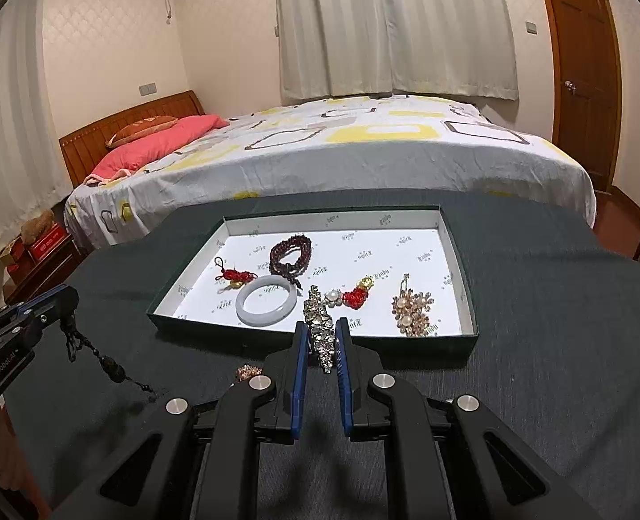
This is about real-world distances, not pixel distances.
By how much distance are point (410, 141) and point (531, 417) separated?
496mm

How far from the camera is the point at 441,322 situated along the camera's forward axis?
230 millimetres

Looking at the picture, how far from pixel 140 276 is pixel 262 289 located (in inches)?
9.54

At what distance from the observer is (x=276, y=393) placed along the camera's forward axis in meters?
0.074

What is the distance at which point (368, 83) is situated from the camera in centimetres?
150.9

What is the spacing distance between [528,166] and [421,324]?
45.7 centimetres

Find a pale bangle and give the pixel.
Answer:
(267, 305)

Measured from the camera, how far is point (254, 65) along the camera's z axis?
5.443 ft

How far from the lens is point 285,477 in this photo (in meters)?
0.146

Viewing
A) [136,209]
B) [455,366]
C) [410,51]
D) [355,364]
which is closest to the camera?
[355,364]

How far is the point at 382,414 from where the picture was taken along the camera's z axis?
2.56 inches

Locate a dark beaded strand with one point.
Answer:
(96, 355)

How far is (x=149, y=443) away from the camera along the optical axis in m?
0.046

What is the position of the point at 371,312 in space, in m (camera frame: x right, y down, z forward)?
(0.049, 0.051, 0.256)

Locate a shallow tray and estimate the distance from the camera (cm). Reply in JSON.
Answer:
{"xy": [457, 272], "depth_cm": 25.0}

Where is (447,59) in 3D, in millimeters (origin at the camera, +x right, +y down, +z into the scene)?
(801, -1268, 1237)

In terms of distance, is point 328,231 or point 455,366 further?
point 328,231

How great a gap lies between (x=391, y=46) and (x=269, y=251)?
5.749 feet

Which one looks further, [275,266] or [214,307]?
[275,266]

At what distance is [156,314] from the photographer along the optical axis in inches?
9.87
